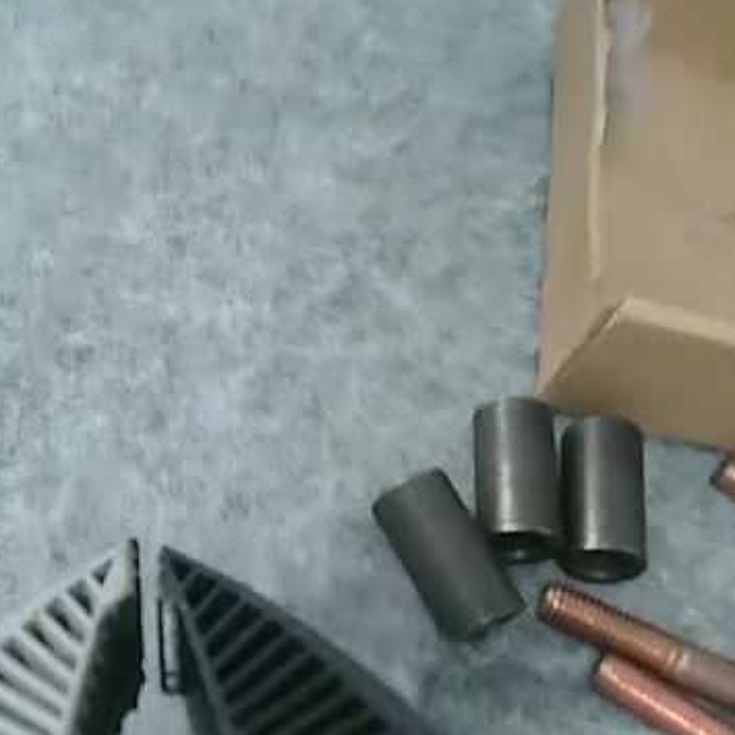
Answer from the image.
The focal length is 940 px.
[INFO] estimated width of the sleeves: 17 mm
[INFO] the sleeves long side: 34 mm
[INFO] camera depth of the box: 193 mm
